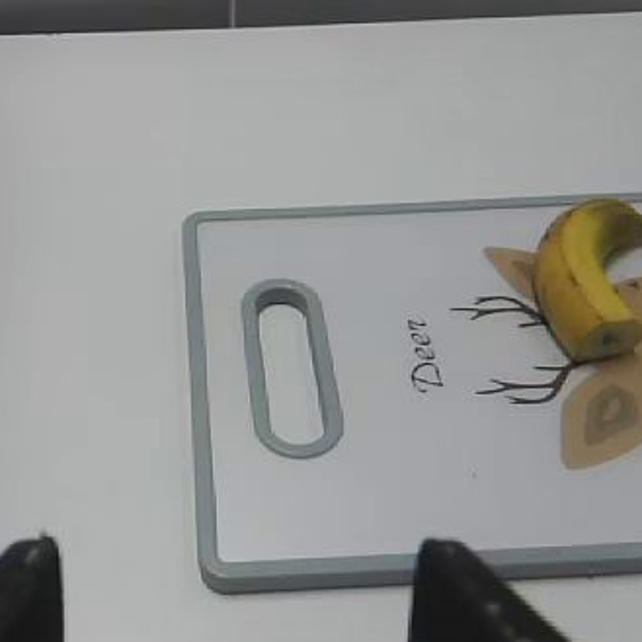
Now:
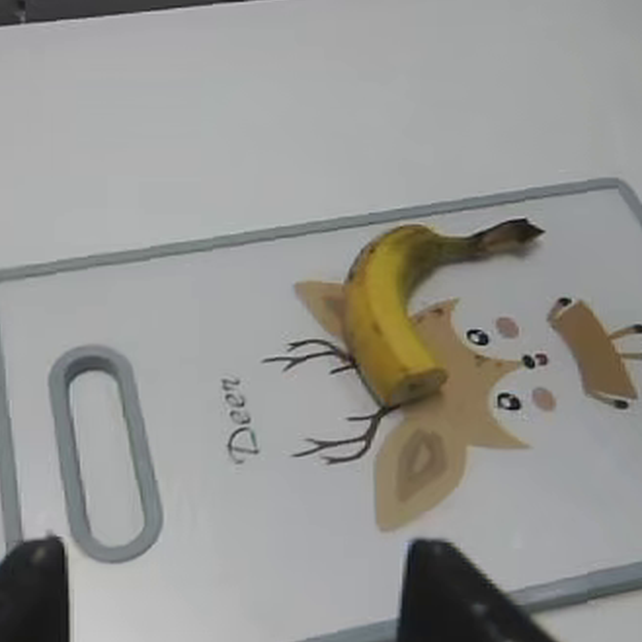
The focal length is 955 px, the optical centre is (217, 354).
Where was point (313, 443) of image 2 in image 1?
[498, 384]
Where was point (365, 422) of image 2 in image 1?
[553, 372]
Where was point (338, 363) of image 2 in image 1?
[527, 319]
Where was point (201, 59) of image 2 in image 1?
[405, 62]
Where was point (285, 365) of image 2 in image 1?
[472, 315]
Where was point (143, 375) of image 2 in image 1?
[329, 310]
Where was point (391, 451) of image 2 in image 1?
[580, 400]
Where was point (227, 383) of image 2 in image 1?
[413, 324]
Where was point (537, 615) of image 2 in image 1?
out of view
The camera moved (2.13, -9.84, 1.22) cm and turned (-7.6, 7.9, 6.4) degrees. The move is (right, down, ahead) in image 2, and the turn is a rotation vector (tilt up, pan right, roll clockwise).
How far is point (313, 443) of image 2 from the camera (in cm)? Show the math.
Same point in image 1: (498, 384)
Lens distortion: small
Corrected for the turn = (498, 384) rotated by (7.6, -7.9, -6.4) degrees = (356, 234)
Disparity in y = 234 - 443 = -209 px
Pixels from centre = 234 - 354 = -120 px
Depth = (focal length * move down - pixels from centre * move ahead) / disparity = (955 * (-9.84) - (-120) * 1.22) / (-209) = (-9397.2 - (-146.4)) / (-209) = -9250.8 / (-209) = 44.3 cm
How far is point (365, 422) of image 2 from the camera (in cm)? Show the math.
Same point in image 1: (553, 372)
Lens distortion: small
Corrected for the turn = (553, 372) rotated by (7.6, -7.9, -6.4) degrees = (406, 217)
Disparity in y = 217 - 422 = -205 px
Pixels from centre = 217 - 354 = -137 px
Depth = (focal length * move down - pixels from centre * move ahead) / disparity = (955 * (-9.84) - (-137) * 1.22) / (-205) = (-9397.2 - (-167.14)) / (-205) = -9230.06 / (-205) = 45.0 cm
